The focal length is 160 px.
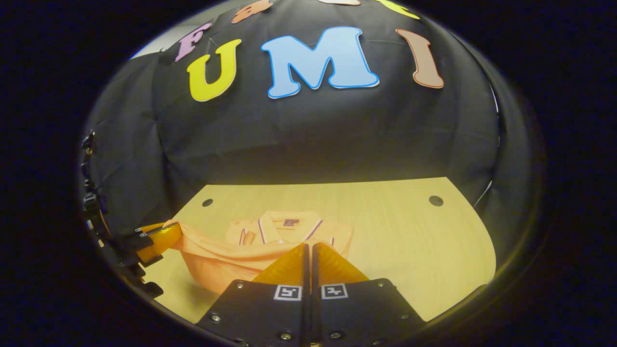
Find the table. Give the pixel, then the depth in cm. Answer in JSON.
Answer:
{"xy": [409, 240], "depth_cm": 26.7}

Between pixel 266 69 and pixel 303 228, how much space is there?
1.804 ft

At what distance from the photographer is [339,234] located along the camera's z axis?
1.047 ft

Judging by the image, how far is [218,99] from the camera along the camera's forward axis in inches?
17.21

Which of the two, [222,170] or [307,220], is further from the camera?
[222,170]

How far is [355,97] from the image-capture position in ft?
1.240

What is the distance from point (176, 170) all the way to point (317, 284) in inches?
38.34

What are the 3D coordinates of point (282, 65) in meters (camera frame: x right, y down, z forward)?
(-0.085, -0.397, 0.357)

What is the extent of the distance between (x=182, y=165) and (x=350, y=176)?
82.8 cm

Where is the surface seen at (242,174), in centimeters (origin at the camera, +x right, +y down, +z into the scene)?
(-26.4, -1.5, 57.2)

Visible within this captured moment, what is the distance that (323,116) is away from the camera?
0.423 metres

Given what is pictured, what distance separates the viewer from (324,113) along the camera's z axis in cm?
41.9

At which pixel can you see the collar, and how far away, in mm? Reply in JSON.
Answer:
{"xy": [287, 226], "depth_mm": 360}

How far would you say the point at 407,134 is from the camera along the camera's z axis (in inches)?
15.89

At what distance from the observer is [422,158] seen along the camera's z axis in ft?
1.417

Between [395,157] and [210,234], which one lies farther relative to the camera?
[395,157]

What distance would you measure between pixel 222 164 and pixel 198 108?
1.003 feet

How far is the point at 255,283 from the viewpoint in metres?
0.065

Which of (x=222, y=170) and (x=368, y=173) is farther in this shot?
(x=222, y=170)
